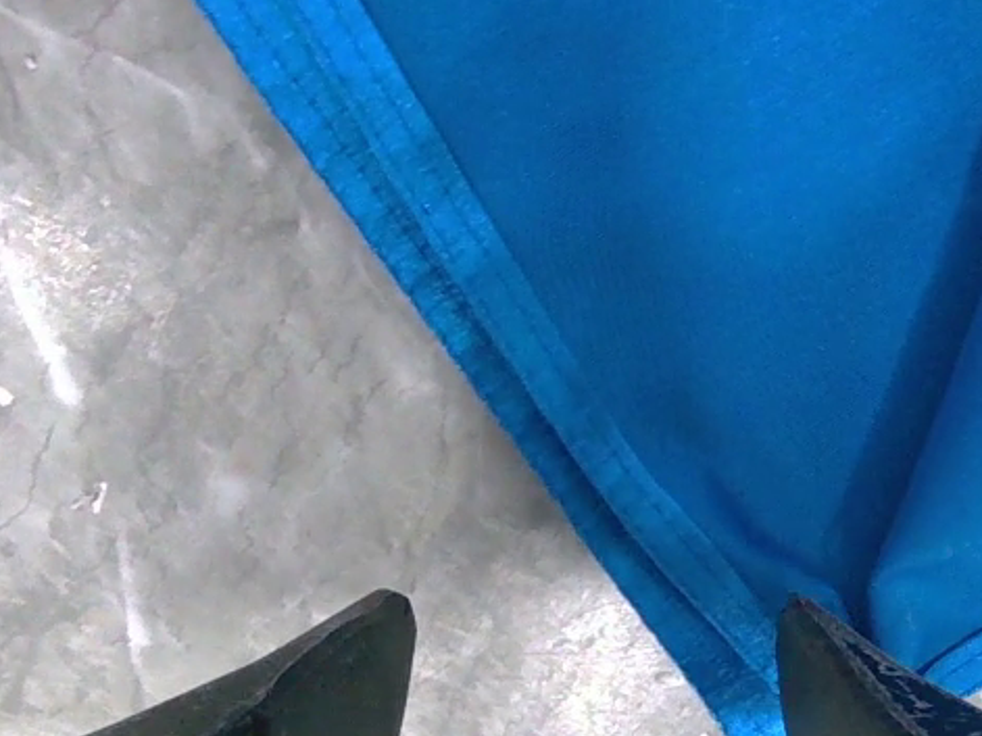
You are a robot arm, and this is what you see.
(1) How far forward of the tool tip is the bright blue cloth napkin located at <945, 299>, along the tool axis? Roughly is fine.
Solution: 0.04 m
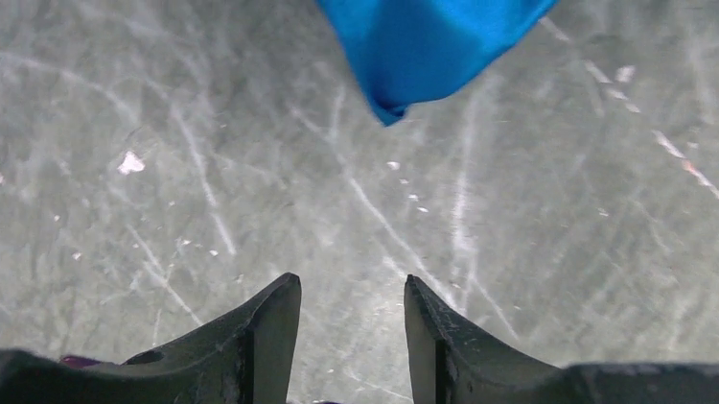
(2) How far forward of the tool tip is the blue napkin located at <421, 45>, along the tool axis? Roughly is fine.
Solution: 0.07 m
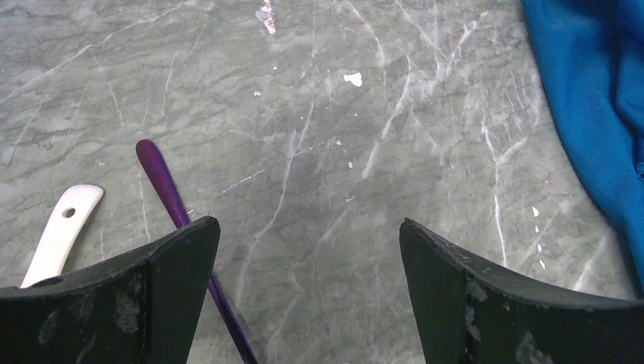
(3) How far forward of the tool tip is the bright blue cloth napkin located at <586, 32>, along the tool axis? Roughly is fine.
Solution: 0.14 m
